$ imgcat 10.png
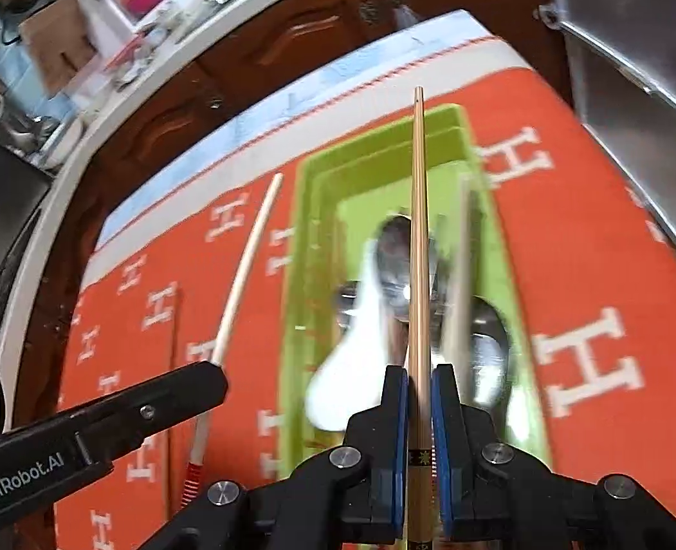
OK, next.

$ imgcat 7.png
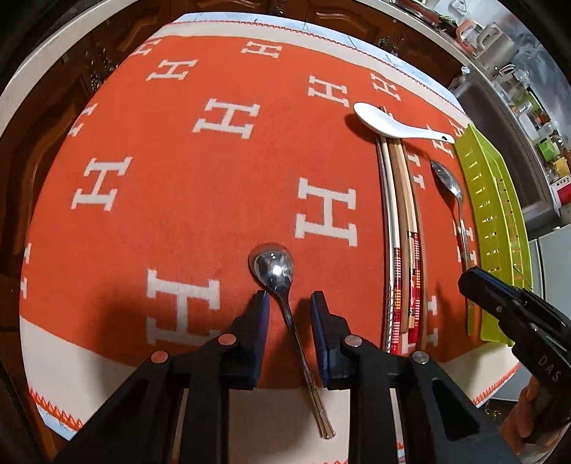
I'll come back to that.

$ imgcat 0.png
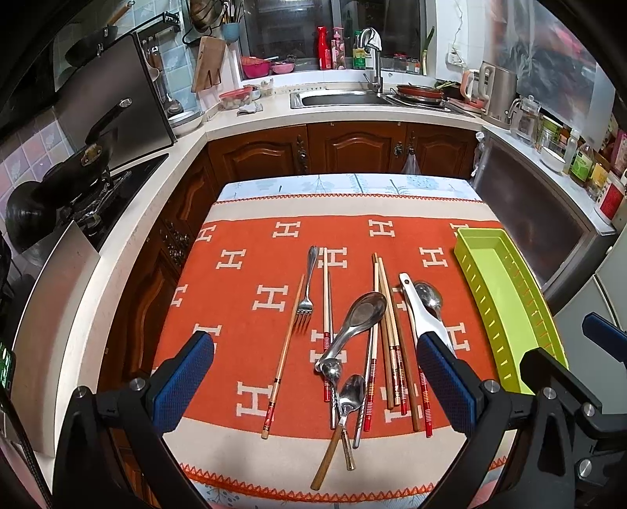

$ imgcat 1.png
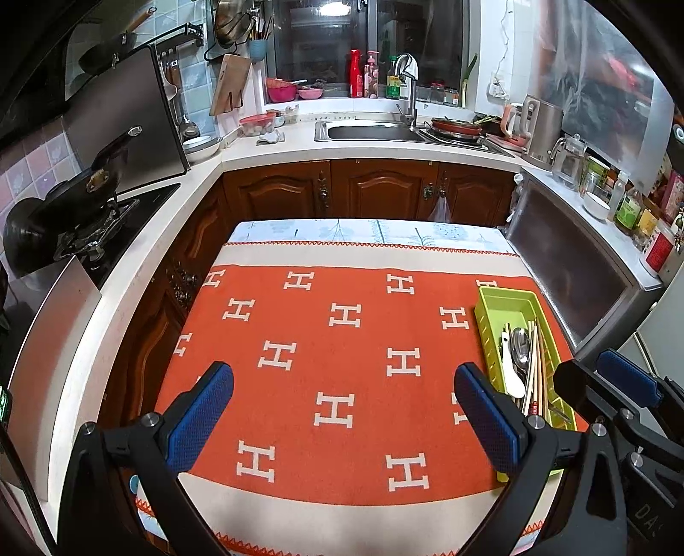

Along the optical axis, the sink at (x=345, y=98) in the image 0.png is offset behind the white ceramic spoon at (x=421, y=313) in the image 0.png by 0.59 metres.
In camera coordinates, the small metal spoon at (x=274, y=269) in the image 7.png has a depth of 0.13 metres.
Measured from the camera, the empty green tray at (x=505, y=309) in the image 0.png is 0.30 metres away.
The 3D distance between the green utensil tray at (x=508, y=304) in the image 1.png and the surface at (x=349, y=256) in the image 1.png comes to 0.31 metres.
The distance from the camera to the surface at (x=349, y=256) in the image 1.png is 0.50 metres.
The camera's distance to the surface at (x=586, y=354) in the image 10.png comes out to 0.16 metres.
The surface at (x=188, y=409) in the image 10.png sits 0.14 metres from the camera.
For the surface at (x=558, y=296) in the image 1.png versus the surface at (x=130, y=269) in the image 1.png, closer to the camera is the surface at (x=130, y=269) in the image 1.png.
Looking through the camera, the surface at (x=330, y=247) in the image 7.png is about 0.15 metres away.
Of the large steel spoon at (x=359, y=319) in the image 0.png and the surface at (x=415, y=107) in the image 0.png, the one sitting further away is the surface at (x=415, y=107) in the image 0.png.
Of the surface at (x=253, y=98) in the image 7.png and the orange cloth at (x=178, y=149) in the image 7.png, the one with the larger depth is the surface at (x=253, y=98) in the image 7.png.
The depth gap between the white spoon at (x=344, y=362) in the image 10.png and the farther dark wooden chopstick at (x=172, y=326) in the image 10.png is 0.14 metres.
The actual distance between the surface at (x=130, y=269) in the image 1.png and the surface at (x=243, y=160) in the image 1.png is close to 0.53 metres.
